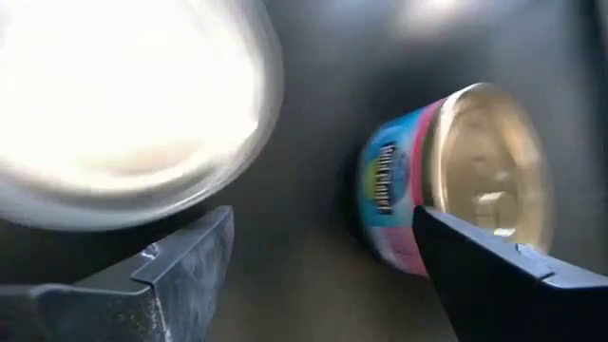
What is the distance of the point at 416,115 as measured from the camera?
122 mm

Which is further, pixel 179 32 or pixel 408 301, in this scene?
pixel 408 301

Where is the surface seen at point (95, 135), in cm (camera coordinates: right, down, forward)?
(-6.5, -1.1, 9.5)

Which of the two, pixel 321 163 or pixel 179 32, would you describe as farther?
pixel 321 163

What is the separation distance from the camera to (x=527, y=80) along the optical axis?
23.2 cm

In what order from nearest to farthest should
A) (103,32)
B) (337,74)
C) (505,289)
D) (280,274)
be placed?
(505,289)
(103,32)
(280,274)
(337,74)

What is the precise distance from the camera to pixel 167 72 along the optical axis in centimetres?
10.8

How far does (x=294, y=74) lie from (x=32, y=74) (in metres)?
0.09

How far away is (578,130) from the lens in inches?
10.25

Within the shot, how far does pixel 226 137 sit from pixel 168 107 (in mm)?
22

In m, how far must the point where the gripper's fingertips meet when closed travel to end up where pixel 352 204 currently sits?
0.04

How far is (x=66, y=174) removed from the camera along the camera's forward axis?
0.295ft

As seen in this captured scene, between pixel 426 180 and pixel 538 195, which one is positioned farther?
pixel 538 195

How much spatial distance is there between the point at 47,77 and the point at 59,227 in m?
0.04

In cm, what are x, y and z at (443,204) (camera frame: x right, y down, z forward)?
(4.5, 1.1, 10.1)

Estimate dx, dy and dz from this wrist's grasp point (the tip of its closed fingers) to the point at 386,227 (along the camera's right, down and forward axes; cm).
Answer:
(2.1, 0.3, 1.2)

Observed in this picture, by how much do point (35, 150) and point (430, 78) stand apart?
18.4 centimetres

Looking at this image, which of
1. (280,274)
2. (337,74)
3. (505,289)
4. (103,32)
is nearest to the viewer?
(505,289)

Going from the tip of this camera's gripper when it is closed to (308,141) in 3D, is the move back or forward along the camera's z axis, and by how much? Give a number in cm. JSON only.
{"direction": "forward", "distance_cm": 2.8}

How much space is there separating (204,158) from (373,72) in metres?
0.10

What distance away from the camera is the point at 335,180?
0.464 ft

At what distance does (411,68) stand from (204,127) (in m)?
0.12

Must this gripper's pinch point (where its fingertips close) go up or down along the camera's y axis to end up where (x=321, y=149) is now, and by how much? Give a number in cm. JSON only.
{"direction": "up", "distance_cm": 2.8}

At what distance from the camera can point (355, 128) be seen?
15.0cm

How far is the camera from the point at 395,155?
0.385ft

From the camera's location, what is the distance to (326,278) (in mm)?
133

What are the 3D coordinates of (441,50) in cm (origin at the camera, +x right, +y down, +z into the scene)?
(8.4, -7.4, 18.8)
